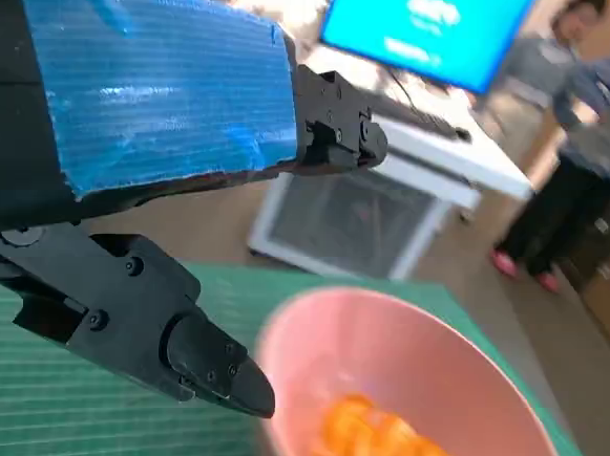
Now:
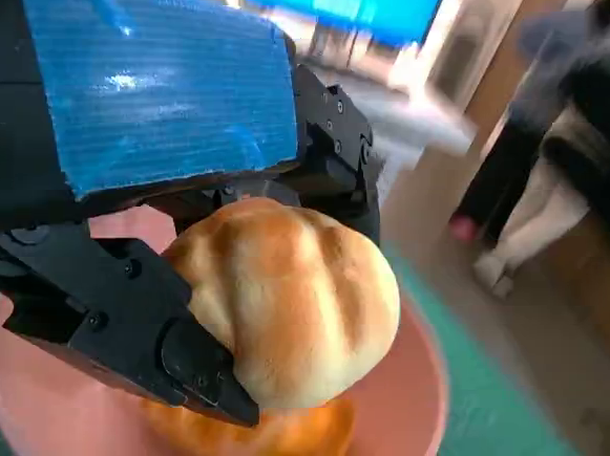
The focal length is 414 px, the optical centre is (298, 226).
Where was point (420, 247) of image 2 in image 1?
[460, 281]
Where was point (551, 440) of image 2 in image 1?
out of view
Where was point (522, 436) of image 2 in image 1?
out of view
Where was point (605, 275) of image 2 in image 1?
out of view
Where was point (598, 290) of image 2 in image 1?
out of view
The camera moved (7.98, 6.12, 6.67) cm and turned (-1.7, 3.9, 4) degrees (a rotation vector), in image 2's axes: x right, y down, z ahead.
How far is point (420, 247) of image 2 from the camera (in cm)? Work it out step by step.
Same point in image 1: (460, 281)
Lens distortion: small
Without the rotation = (460, 281) rotated by (1.7, -3.9, -4) degrees = (431, 257)
Disparity in x = 431 − 420 = 11 px
Pixels from centre = 431 − 298 = 133 px
Depth = (focal length × move right − pixels from centre × move ahead) / disparity = (414 × 7.98 − 133 × 6.67) / 11 = (3303.72 − 887.11) / 11 = 2416.61 / 11 = 219.7 cm
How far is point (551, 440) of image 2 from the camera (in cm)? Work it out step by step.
Same point in image 1: out of view, so can't triangulate
Depth by eye ≈ 31.7 cm
